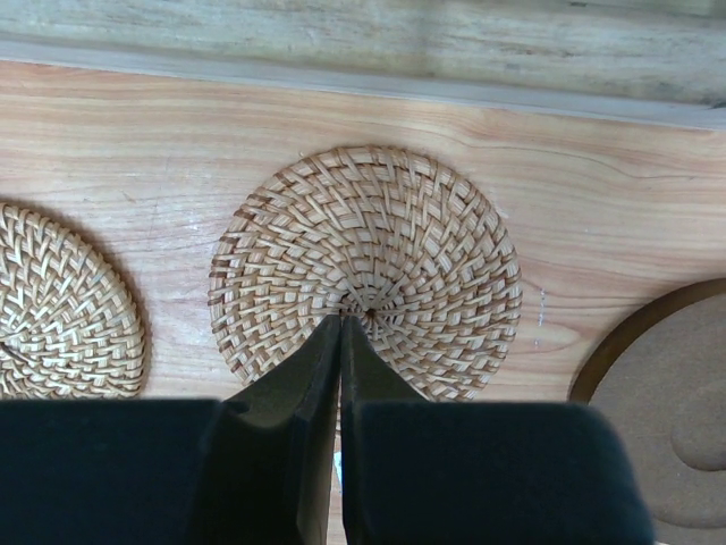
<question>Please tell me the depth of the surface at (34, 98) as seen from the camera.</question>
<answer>136 mm</answer>
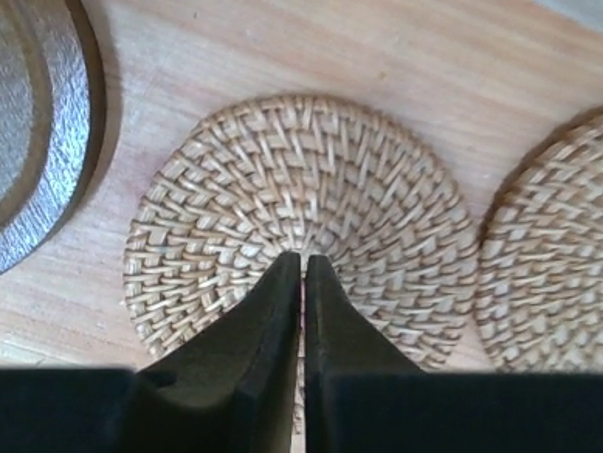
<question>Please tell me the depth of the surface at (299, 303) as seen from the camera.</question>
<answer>117 mm</answer>
